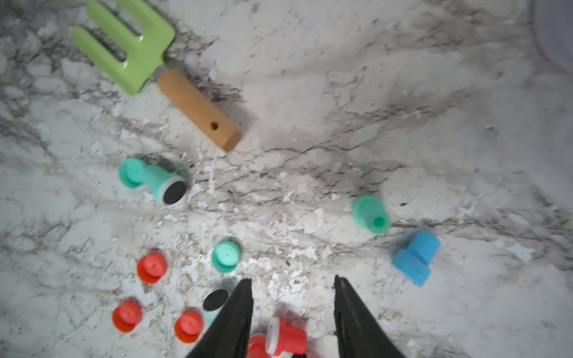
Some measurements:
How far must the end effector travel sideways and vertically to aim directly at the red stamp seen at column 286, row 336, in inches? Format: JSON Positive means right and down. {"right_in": -0.1, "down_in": 4.1}
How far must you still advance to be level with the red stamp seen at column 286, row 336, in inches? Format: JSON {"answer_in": 1.4}
